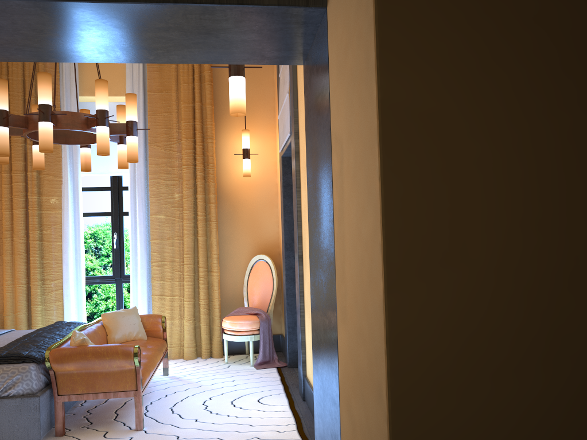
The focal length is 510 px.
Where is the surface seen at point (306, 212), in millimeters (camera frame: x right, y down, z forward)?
(96, -57, 3894)

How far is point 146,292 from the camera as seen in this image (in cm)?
563

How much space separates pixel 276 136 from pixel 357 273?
4.74 metres

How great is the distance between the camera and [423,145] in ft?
4.04

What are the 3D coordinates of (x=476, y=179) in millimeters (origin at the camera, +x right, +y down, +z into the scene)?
(446, -98, 1243)

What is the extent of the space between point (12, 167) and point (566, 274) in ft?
18.5

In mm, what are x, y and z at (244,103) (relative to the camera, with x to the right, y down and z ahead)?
(-259, -619, 2717)

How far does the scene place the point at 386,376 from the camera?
3.94ft

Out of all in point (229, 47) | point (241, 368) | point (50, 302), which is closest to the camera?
point (229, 47)

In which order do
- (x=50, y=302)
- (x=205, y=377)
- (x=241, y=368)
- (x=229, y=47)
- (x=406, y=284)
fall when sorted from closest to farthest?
(x=406, y=284), (x=229, y=47), (x=205, y=377), (x=241, y=368), (x=50, y=302)

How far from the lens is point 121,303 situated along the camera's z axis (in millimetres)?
5999

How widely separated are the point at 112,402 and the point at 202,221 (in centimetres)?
218

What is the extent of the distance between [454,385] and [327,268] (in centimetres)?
75

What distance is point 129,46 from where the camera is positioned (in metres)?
2.08

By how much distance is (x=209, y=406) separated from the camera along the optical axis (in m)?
3.99

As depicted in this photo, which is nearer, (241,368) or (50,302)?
(241,368)

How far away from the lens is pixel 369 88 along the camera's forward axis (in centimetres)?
128

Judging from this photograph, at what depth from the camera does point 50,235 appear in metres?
5.54

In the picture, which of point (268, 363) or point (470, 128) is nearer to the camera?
point (470, 128)

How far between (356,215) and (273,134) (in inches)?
186

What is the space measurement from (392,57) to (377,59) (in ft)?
0.12

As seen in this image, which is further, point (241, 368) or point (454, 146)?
point (241, 368)

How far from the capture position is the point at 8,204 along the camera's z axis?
17.9 feet
